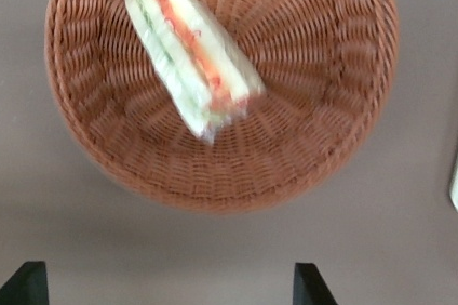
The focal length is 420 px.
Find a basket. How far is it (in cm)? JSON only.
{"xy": [332, 130], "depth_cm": 39.3}
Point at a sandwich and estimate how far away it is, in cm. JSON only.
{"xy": [190, 47], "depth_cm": 30.3}
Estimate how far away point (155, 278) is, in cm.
51.6
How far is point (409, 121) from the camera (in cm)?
42.7
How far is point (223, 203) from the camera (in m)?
0.409
